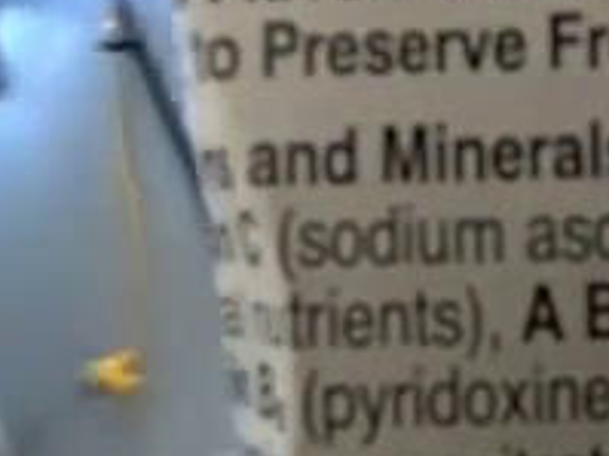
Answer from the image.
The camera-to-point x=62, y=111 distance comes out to 282 cm.
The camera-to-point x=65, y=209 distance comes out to 283 cm.
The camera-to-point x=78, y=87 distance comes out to 275 cm.
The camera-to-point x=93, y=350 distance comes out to 275 cm.
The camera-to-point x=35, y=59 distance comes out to 293 cm.
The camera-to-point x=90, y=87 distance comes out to 271 cm.
